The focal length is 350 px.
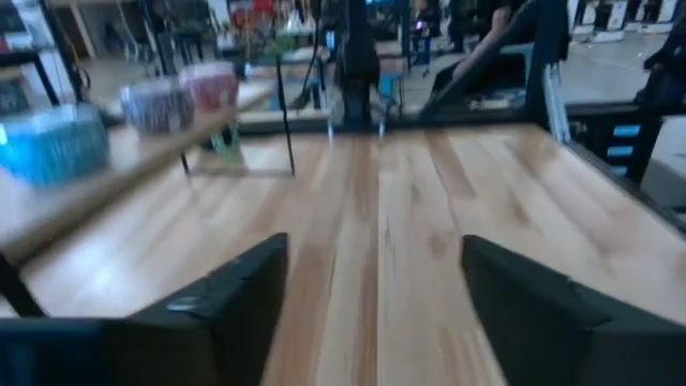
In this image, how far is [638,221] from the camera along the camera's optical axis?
0.387m

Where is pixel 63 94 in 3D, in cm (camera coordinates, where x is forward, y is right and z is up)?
(332.7, -273.2, 98.5)

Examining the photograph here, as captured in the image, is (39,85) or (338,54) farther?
(39,85)

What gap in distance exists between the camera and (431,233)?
1.290 feet

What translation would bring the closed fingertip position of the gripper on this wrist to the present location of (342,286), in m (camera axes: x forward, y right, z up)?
(0.218, -0.013, -0.066)

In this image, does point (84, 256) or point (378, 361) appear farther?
point (84, 256)

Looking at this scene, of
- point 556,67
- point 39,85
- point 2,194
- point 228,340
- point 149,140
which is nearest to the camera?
point 228,340

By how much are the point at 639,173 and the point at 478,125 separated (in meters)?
0.342

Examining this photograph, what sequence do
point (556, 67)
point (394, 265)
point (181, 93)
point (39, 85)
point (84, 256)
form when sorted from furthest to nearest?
point (39, 85), point (556, 67), point (84, 256), point (394, 265), point (181, 93)

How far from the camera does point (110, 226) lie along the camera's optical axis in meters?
0.446

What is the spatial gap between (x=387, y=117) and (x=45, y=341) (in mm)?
728

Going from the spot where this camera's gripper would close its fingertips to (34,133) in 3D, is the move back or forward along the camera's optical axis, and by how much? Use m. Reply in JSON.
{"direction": "forward", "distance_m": 0.103}

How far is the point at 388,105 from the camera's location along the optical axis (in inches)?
29.48

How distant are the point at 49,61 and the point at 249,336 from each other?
418.0 centimetres

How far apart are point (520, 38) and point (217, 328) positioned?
0.744 metres

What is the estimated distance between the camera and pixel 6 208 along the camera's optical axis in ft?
0.618

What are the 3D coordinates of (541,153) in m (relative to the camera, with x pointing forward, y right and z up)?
(0.570, 0.325, 0.071)

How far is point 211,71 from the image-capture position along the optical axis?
0.384 metres

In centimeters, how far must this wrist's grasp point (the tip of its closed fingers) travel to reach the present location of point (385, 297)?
21.5

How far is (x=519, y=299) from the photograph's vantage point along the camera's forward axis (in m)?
0.077

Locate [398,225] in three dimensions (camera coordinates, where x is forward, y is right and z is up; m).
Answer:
(0.411, 0.062, -0.034)

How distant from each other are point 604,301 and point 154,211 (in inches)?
20.25

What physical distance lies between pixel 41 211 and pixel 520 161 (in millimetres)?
577

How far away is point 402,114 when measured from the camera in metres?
0.733

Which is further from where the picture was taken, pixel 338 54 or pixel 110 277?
pixel 338 54

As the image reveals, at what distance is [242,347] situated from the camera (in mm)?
73

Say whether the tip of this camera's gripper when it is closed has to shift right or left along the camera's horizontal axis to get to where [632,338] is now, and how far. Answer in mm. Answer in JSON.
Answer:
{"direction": "right", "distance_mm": 33}
